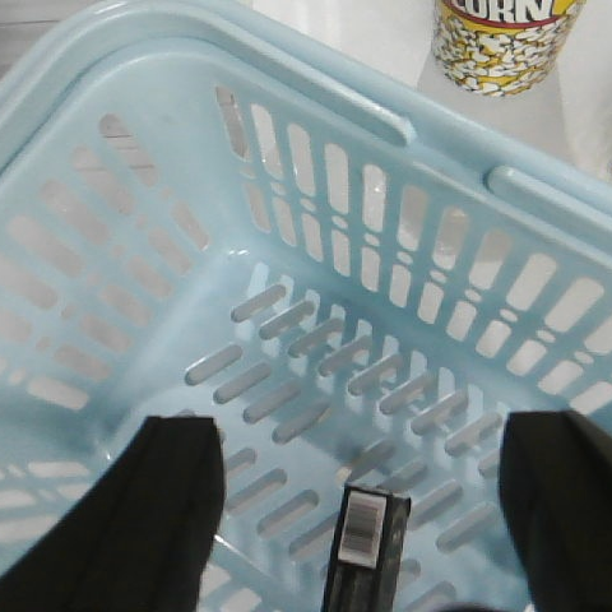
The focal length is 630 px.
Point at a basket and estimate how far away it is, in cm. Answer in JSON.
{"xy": [205, 217], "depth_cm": 36.0}
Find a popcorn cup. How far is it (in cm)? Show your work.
Pixel: (497, 47)
Opposite edges: (434, 48), (559, 48)
Size in the image = 559 - 434 = 125 px
Real size ~ 8.2 cm
Distance from the camera = focal length * real size / size in the image = 630 * 8.2 / 125 = 41.3 cm
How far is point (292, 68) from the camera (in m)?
0.234
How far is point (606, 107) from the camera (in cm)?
43.4
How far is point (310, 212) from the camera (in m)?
0.324
